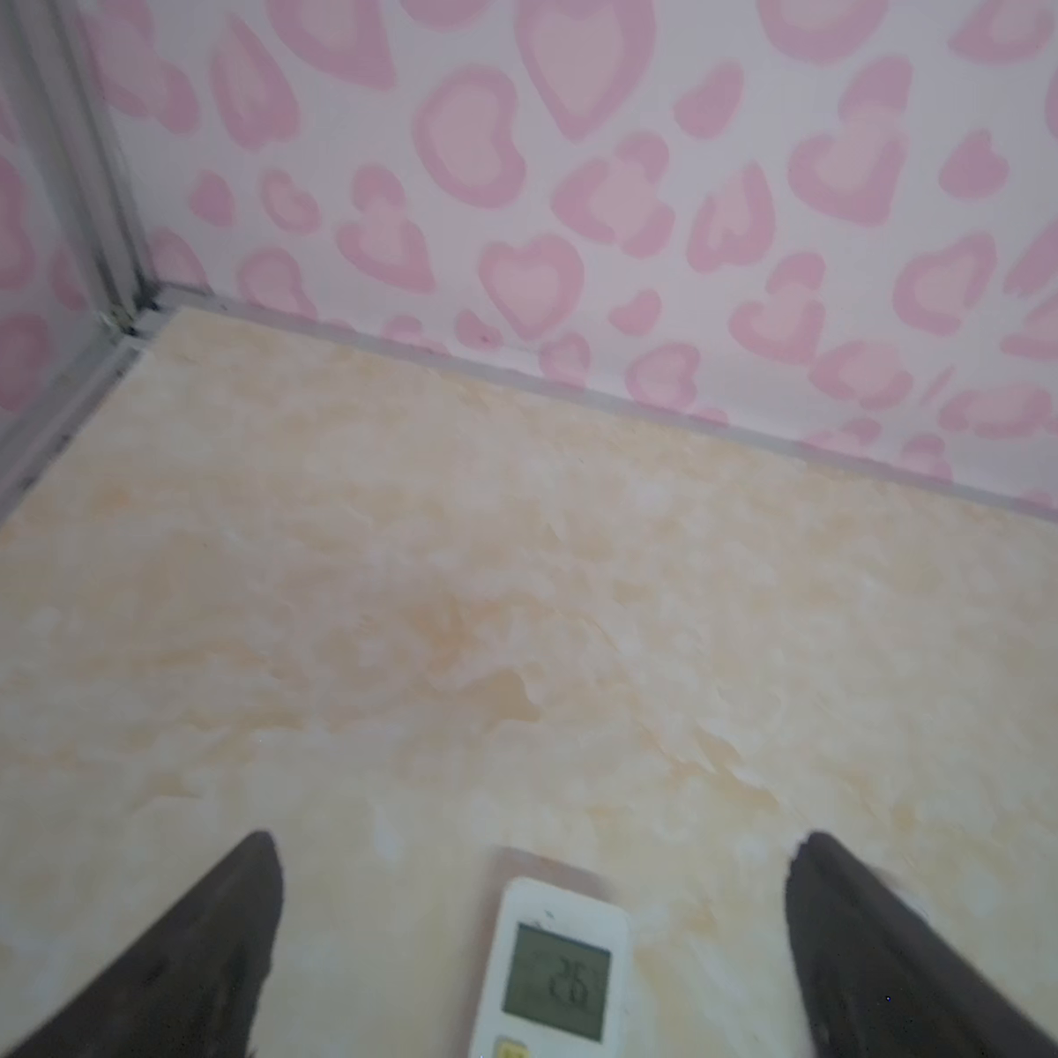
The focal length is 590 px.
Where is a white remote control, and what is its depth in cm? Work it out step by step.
Pixel: (558, 972)
Edges: (487, 965), (625, 994)
Apparent size = sqrt((625 - 487)**2 + (994 - 965)**2) = 141 px
Physical size ~ 5.3 cm
Distance = focal length * physical size / apparent size = 590 * 5.3 / 141 = 22.2 cm
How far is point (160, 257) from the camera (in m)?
0.439
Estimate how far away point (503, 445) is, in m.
0.398
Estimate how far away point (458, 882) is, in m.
0.248
